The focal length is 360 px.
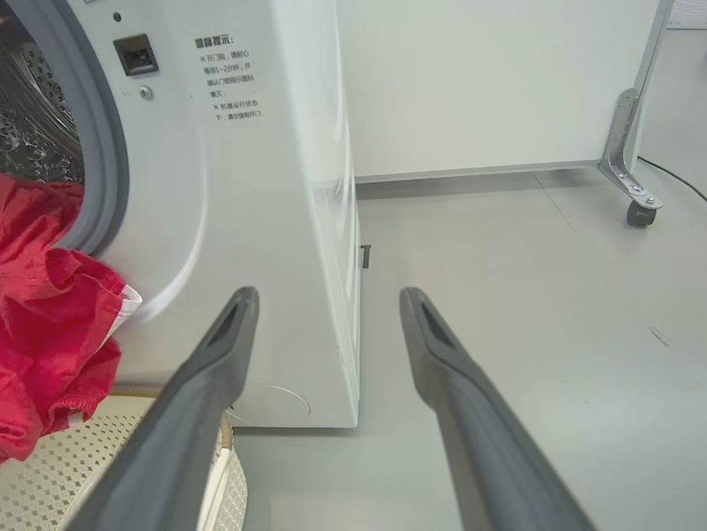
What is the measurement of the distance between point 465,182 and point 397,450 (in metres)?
0.721

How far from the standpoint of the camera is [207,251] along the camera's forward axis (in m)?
0.266

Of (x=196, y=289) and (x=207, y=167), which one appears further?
(x=196, y=289)

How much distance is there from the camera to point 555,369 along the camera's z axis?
1.647 ft

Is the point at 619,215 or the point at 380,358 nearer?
the point at 380,358

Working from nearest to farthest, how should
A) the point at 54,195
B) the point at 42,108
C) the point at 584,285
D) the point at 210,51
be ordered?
the point at 210,51, the point at 54,195, the point at 42,108, the point at 584,285

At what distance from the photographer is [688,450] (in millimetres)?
401

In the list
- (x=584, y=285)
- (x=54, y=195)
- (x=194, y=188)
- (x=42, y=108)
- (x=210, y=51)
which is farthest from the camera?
(x=584, y=285)

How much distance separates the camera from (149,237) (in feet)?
0.904

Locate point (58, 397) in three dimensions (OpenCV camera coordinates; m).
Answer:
(-0.251, 0.112, 0.269)

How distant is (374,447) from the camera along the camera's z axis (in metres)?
0.434

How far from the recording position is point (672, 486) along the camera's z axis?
0.373 meters

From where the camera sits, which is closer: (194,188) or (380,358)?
(194,188)

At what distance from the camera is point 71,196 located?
0.319 metres

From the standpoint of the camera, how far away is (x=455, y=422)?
0.072 meters

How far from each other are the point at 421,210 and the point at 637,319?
0.460 m

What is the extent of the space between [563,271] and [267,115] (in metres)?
0.616

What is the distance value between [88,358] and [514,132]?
833 mm

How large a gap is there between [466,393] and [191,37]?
0.689ft

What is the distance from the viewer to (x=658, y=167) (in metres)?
0.921

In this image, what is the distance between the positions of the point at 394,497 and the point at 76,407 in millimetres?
335

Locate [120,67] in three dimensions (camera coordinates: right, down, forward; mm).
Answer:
(-138, -117, 204)

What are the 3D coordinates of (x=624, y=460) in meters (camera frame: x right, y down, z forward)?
(0.296, 0.213, 0.399)
